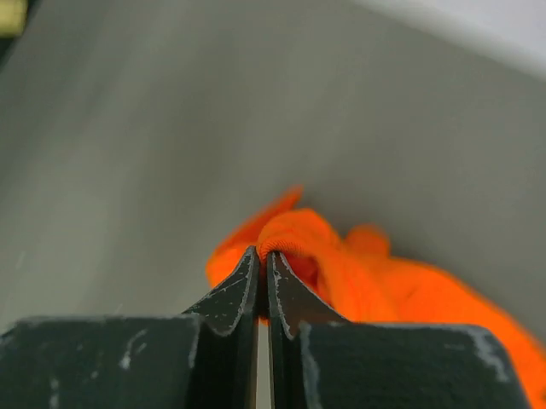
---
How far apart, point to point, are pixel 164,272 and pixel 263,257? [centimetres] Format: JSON {"estimate_cm": 27.6}
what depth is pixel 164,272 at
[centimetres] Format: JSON {"estimate_cm": 37.1}
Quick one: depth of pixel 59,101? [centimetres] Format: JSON {"estimate_cm": 38.4}
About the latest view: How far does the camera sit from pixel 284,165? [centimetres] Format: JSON {"estimate_cm": 37.5}
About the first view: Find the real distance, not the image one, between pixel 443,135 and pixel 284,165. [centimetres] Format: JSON {"estimate_cm": 18.2}
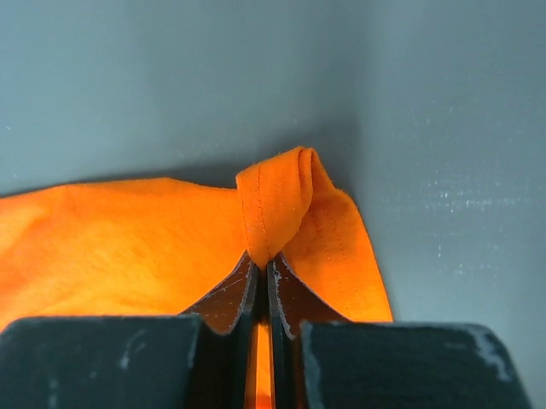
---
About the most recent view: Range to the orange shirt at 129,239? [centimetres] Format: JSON {"estimate_cm": 16.3}
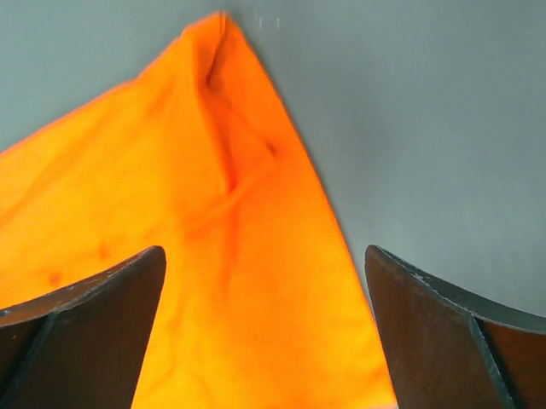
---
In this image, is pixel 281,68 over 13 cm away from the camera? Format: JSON {"estimate": true}
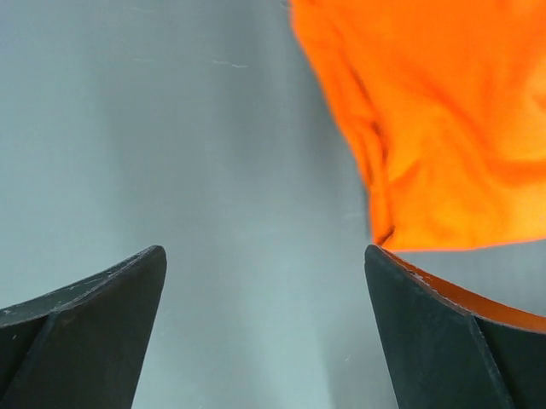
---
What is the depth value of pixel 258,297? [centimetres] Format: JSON {"estimate_cm": 25.5}
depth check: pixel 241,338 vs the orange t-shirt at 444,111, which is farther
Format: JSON {"estimate": "pixel 241,338"}
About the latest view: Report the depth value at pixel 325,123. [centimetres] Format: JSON {"estimate_cm": 21.5}
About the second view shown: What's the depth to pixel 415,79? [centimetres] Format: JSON {"estimate_cm": 11.3}
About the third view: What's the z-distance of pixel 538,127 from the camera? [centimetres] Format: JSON {"estimate_cm": 19.1}
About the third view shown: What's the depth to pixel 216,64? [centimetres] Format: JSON {"estimate_cm": 23.1}
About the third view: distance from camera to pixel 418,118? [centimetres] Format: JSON {"estimate_cm": 20.7}
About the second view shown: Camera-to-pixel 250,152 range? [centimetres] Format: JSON {"estimate_cm": 14.0}
